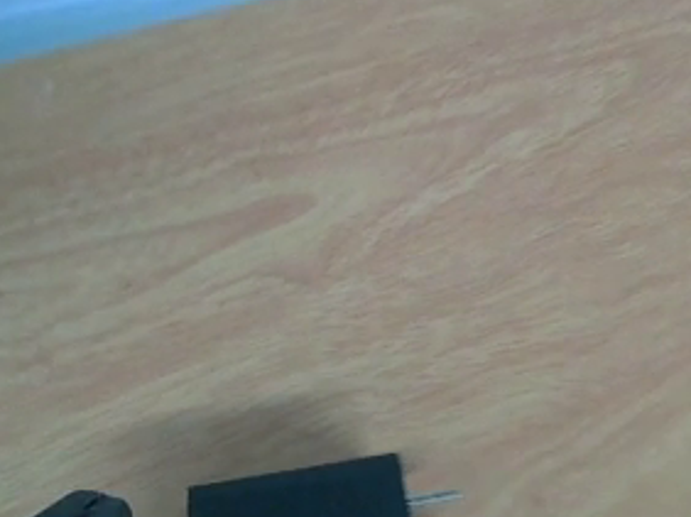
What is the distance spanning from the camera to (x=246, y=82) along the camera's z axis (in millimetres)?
283

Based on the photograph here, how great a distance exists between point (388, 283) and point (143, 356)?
0.221 feet

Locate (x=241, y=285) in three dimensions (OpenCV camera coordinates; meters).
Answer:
(-0.027, 0.007, 0.261)

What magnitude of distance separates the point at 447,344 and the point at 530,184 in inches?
2.28

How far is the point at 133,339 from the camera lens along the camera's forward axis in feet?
0.824

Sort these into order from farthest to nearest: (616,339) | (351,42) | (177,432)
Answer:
(351,42) → (616,339) → (177,432)

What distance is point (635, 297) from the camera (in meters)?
0.277

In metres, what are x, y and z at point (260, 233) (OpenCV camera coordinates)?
(-0.023, -0.007, 0.267)

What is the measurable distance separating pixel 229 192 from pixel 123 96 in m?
0.041

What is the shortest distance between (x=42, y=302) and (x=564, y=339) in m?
0.140

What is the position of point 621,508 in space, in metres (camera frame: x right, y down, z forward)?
(0.074, 0.067, 0.253)

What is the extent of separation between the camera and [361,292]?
0.265 meters

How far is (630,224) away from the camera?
0.938 ft

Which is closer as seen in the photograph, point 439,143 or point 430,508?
point 430,508

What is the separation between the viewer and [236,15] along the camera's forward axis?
291 millimetres

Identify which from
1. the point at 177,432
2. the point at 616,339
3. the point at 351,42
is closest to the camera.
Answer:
the point at 177,432

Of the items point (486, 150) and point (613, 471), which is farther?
point (486, 150)

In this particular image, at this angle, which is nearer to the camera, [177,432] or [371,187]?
[177,432]

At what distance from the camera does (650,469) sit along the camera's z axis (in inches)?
10.17

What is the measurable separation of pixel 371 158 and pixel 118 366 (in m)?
0.091

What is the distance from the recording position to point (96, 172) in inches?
10.47

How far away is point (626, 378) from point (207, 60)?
0.152 m

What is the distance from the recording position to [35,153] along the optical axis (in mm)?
265
